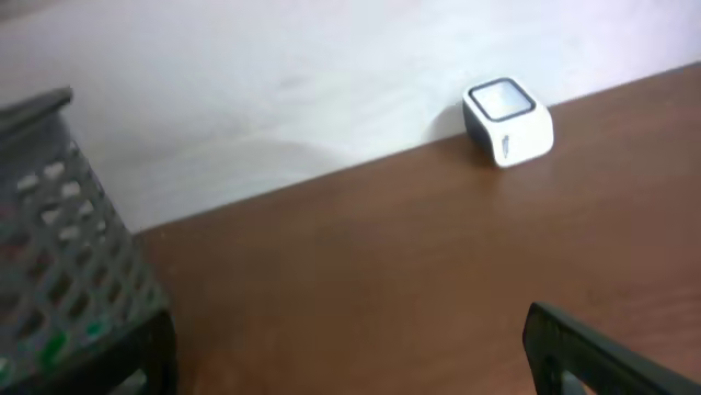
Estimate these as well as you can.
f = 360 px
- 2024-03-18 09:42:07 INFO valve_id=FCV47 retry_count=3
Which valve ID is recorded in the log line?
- FCV47
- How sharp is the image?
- The image is rather soft and blurry overall.
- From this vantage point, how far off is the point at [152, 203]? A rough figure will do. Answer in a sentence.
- Looking through the camera, the point at [152, 203] is about 648 mm away.
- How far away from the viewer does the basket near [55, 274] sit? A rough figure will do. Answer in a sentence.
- The photo places the basket near [55, 274] at a depth of 270 mm.
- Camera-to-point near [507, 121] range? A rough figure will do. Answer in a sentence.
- From where the picture was taken, the point near [507, 121] is about 490 mm away.
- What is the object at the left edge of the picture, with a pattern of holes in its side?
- A grey plastic basket
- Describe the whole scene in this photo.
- A brown surface stands against a pale wall, with a grey perforated basket at the left and a small white device with a square top panel near the wall at the upper right. Dark gripper fingers show at the bottom corners.
